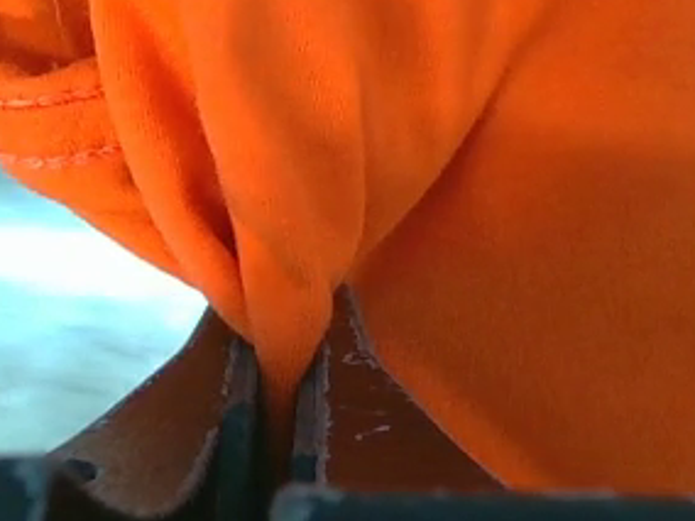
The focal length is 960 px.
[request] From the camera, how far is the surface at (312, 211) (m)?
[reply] ~0.118 meters
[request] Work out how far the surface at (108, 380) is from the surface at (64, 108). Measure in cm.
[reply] ~6.2 centimeters
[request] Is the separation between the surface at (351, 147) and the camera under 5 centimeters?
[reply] no
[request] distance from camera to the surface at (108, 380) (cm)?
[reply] ~17.2 centimeters
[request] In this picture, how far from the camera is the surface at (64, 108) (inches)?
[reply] ~5.0 inches
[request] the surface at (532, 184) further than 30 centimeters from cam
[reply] no
